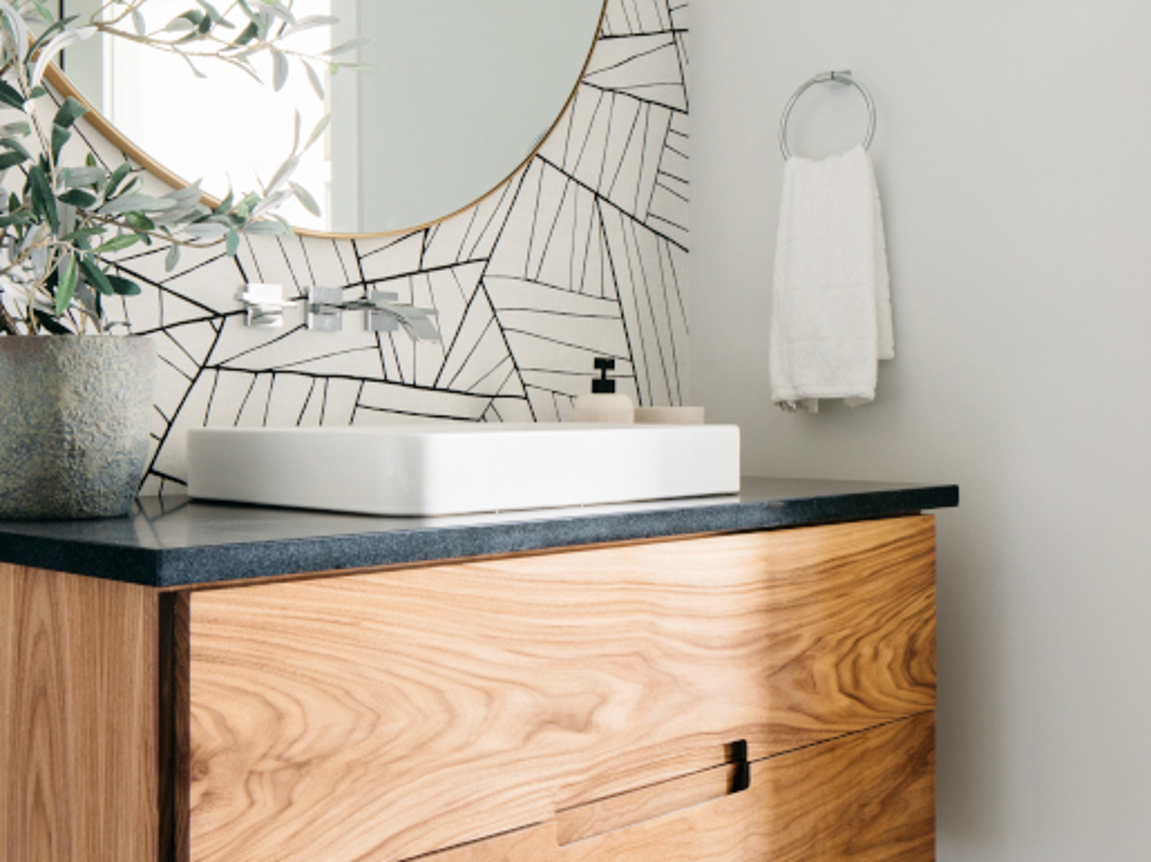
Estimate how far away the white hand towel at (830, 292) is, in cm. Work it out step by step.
Edges: (848, 149), (848, 402)
True span ≈ 35.9 cm
Span in the image = 402 - 149 = 253 px
Focal length ≈ 1470 px
Distance = focal length * true span / span in the image = 1470 * 35.9 / 253 = 208.6 cm
